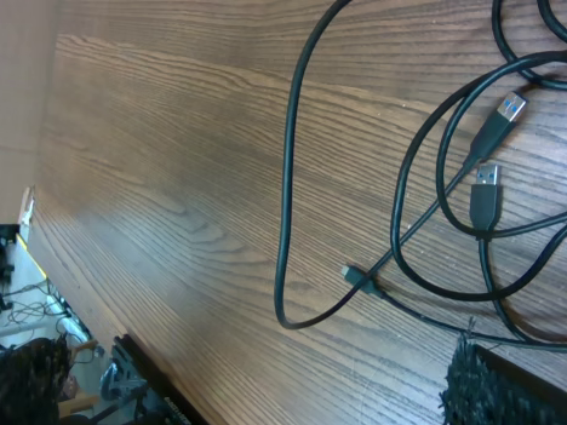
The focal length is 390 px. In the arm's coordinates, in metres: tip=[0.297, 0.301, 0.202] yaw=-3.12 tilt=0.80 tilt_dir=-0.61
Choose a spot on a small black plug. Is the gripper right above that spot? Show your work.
Small black plug: at (358, 277)
Where the gripper would land: (468, 272)
Offset right in the image: about -0.076 m
Offset up in the image: about -0.009 m
Image right, in the arm's axes = (cos(yaw), sin(yaw)) = (cos(-3.12), sin(-3.12)) = (-1.000, -0.022)
Image up, in the arm's axes = (-sin(yaw), cos(yaw)) = (0.022, -1.000)
Move = offset right * image right + offset up * image up = -0.076 * (-1.000, -0.022) + (-0.009) * (0.022, -1.000) = (0.076, 0.011) m
Goal = tip + move = (0.297, 0.301) + (0.076, 0.011) = (0.373, 0.312) m
Distance to move = sqrt(0.076^2 + 0.011^2) = 0.077 m
Lined up (within 0.02 m)? 0.077 >= 0.02, so no
